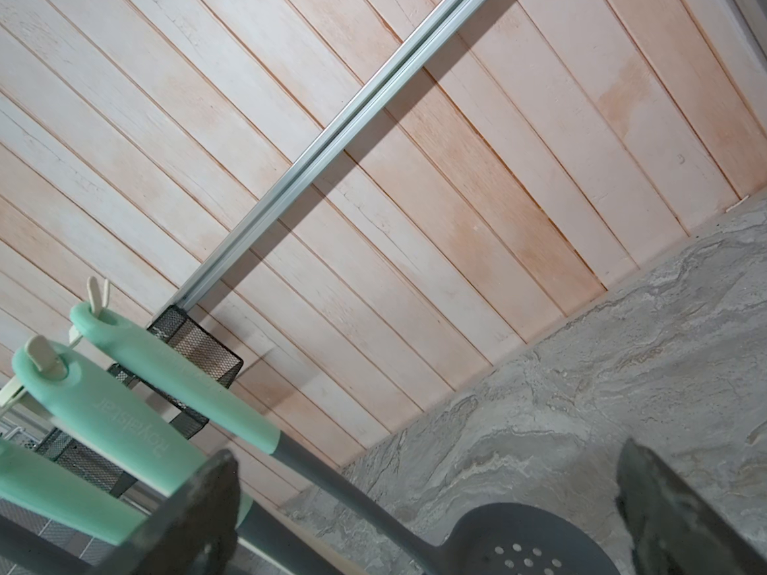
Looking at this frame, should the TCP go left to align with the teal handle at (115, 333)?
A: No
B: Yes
B
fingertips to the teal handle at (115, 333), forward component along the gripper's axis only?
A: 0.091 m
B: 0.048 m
A
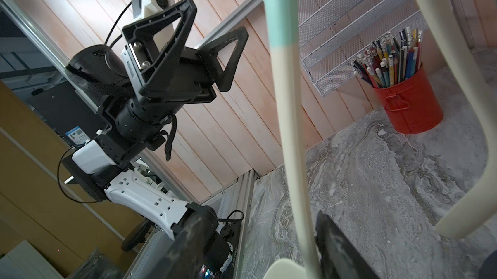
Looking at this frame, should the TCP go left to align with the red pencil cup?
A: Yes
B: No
B
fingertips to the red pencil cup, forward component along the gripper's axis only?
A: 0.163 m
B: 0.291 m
B
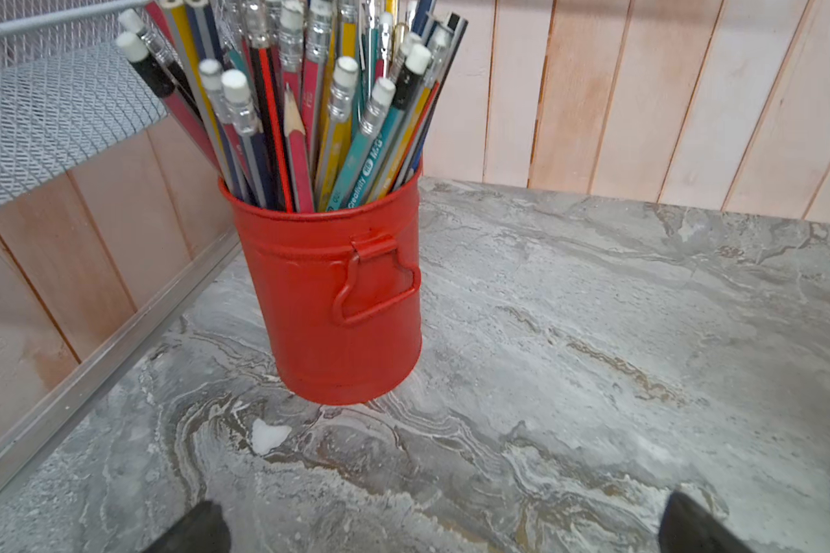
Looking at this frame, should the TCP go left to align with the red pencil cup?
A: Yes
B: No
A
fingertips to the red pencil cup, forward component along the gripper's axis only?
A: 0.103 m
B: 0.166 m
A
